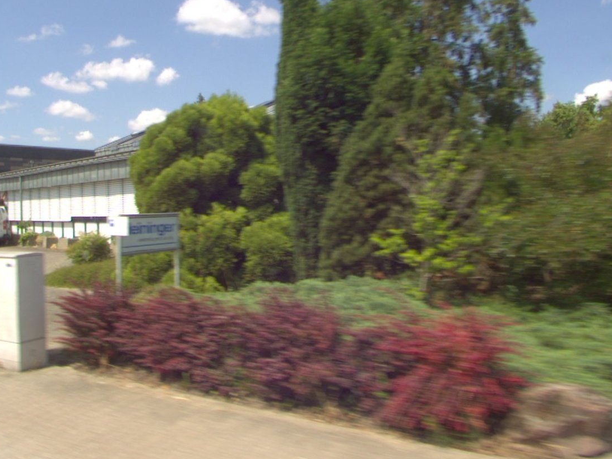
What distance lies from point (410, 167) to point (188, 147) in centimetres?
461

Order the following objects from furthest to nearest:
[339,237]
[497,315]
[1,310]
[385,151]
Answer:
[339,237] > [385,151] > [497,315] > [1,310]

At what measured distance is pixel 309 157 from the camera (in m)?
8.14

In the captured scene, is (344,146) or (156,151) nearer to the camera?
(344,146)

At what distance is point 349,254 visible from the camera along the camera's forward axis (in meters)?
7.10

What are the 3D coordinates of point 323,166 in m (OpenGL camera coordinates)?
(0.24, 0.89, -8.17)

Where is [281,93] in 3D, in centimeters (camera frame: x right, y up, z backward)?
(-36, 187, -786)

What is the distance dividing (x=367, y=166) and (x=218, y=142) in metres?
3.60

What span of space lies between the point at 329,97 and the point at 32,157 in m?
53.0

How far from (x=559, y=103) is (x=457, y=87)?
105 feet

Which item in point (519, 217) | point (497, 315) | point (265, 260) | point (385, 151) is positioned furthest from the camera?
point (265, 260)

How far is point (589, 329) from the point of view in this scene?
18.0 ft

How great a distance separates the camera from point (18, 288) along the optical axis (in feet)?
16.6

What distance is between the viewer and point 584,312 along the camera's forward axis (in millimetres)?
5970

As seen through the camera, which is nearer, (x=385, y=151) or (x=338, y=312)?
(x=338, y=312)

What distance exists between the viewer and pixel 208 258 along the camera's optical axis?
30.4ft

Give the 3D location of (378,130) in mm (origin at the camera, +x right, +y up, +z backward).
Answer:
(883, 1199, -6986)

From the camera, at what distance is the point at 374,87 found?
7341mm

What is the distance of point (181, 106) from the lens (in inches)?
389

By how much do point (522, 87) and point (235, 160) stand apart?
6266mm

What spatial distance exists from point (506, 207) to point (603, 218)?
926mm

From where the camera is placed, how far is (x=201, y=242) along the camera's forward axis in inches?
361

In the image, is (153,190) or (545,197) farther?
(153,190)
